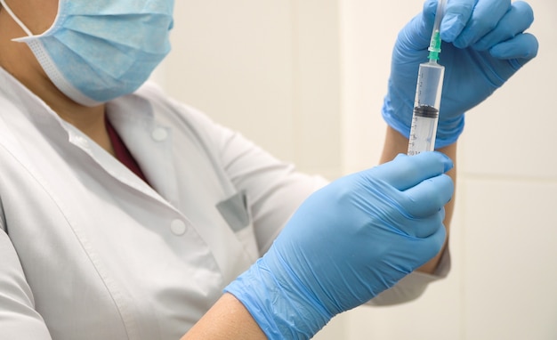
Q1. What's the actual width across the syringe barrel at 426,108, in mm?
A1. 15 mm

